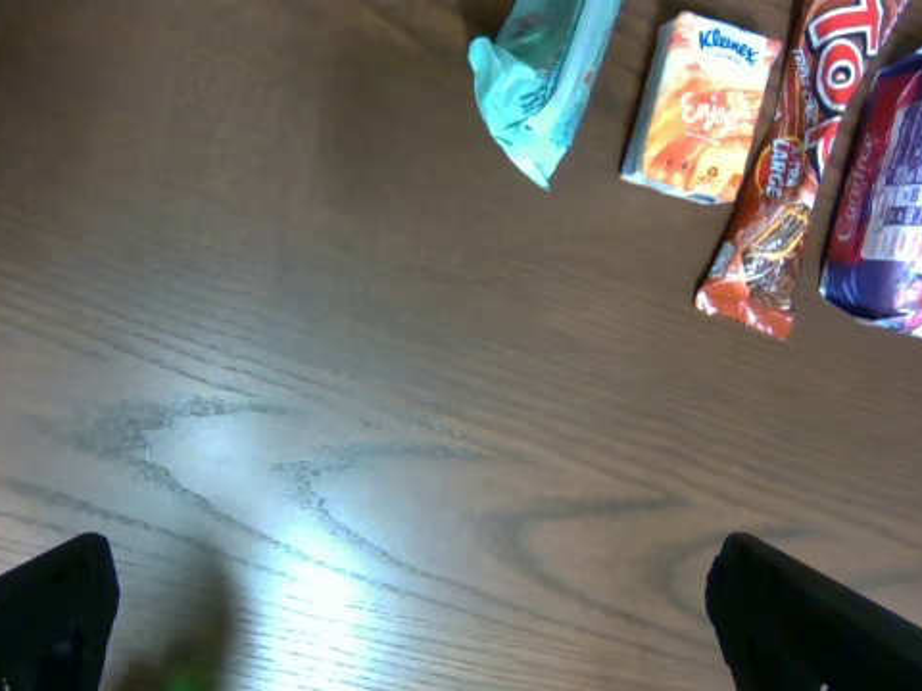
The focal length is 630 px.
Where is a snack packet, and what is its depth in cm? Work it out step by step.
Pixel: (715, 58)
Edges: (646, 94), (753, 124)
Apparent size = √((753 - 646)² + (124 - 94)²) = 111 px
Actual size ≈ 5.2 cm
Depth = focal length · actual size / apparent size = 630 · 5.2 / 111 = 29.5 cm
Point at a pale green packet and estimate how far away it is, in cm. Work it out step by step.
Pixel: (534, 68)
Edges: (469, 53), (588, 96)
Apparent size = √((588 - 469)² + (96 - 53)²) = 127 px
Actual size ≈ 5.5 cm
Depth = focal length · actual size / apparent size = 630 · 5.5 / 127 = 27.3 cm
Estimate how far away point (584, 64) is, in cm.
26.1
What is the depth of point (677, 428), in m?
0.338
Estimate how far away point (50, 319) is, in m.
0.290
